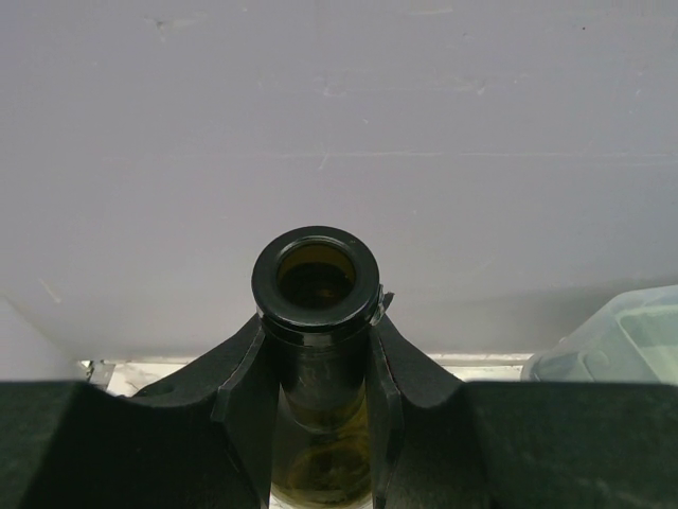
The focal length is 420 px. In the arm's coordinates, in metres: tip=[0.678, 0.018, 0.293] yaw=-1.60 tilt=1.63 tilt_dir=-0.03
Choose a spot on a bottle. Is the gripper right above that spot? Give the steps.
Bottle: pixel (316, 288)
Spot straight below the gripper: (323, 312)
Offset right in the picture: about -0.001 m
Offset up in the picture: about -0.009 m, ignoring height (the point only appears above the landing spot because of the viewpoint)
Picture right, in the arm's axes = (cos(yaw), sin(yaw)) = (cos(-1.60), sin(-1.60)) = (-0.029, -1.000)
Picture up, in the arm's axes = (-sin(yaw), cos(yaw)) = (1.000, -0.029)
Move = offset right * picture right + offset up * picture up = -0.001 * (-0.029, -1.000) + (-0.009) * (1.000, -0.029) = (-0.009, 0.001) m
New position = tip + move = (0.678, 0.018) + (-0.009, 0.001) = (0.669, 0.019) m
Length of the move = sqrt((-0.009)^2 + 0.001^2) = 0.009 m
Lined up (within 0.02 m)? 0.009 < 0.02, so yes
